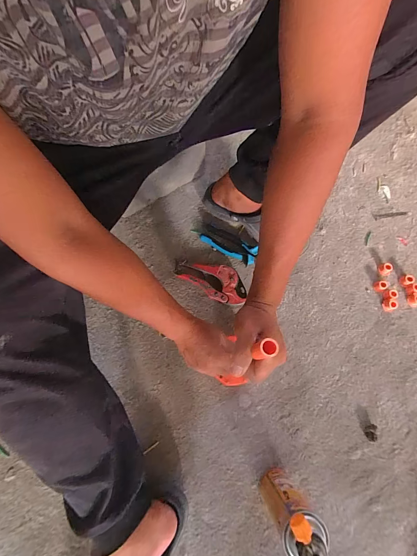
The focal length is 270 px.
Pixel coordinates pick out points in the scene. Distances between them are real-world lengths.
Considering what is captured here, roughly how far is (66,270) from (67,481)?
316 mm

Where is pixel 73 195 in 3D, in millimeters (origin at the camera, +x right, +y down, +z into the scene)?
(-145, -88, 295)

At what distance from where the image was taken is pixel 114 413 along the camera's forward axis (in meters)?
0.45

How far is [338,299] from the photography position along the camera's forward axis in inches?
25.85

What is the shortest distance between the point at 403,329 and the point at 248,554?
57.5 cm

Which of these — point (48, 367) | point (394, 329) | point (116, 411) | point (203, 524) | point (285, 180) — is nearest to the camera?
point (285, 180)

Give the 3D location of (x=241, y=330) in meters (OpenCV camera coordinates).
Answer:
(0.042, 0.068, 0.342)

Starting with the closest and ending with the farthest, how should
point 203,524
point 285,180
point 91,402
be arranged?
point 285,180 → point 91,402 → point 203,524

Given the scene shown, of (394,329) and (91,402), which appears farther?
(394,329)

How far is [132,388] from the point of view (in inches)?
23.13

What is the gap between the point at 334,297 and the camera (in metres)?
0.66

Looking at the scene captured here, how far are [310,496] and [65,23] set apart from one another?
0.75 metres

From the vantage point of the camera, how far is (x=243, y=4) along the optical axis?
208mm

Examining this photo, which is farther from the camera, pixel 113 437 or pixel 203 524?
pixel 203 524

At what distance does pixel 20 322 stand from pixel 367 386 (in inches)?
26.38

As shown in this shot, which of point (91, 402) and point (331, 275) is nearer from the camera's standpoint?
point (91, 402)

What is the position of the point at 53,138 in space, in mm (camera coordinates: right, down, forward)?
(-161, -144, 287)

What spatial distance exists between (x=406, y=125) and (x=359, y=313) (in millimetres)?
640

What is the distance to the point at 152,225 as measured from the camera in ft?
2.35

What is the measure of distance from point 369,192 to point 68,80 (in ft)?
2.59

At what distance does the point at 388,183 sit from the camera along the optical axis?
77.1cm

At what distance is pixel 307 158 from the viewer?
11.55 inches

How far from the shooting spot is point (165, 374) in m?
0.60
